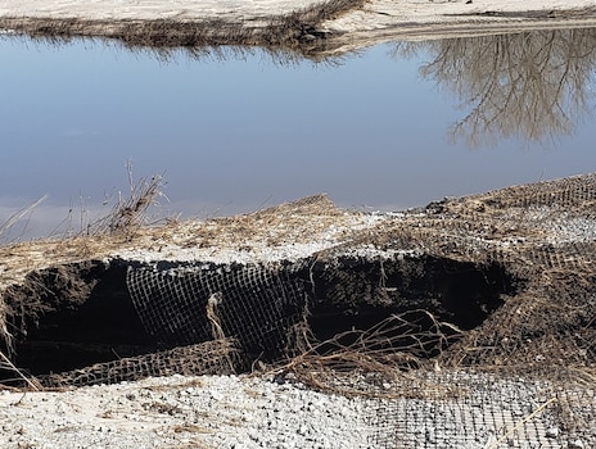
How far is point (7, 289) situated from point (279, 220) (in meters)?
2.00

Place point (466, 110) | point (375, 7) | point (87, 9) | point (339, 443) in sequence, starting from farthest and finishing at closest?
1. point (87, 9)
2. point (375, 7)
3. point (466, 110)
4. point (339, 443)

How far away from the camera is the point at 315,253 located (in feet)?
21.7

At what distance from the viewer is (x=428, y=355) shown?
601 cm

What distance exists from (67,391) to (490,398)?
225 centimetres

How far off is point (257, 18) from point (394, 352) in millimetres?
20827

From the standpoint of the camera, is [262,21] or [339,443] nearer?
[339,443]

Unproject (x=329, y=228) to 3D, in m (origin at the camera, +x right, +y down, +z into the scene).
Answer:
(0.23, 0.03, 7.16)

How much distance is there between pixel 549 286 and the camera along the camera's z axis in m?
5.99

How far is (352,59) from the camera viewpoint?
68.4 feet

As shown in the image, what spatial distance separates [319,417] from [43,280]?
266 cm

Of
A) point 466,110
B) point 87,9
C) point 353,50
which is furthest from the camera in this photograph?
point 87,9

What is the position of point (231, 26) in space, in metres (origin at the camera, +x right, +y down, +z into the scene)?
(-1.70, -5.12, 25.50)

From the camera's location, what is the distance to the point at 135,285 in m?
6.66

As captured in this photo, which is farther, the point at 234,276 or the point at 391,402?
the point at 234,276

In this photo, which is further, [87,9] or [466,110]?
[87,9]

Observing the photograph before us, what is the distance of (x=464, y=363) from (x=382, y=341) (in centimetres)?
67

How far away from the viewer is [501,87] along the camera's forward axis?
16.2 metres

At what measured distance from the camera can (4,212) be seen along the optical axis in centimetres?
1053

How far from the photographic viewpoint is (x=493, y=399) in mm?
4965

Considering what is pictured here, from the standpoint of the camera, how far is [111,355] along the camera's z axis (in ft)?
22.4

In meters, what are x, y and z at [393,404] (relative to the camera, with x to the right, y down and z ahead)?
(0.48, 0.90, 5.03)

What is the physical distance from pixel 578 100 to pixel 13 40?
60.7ft
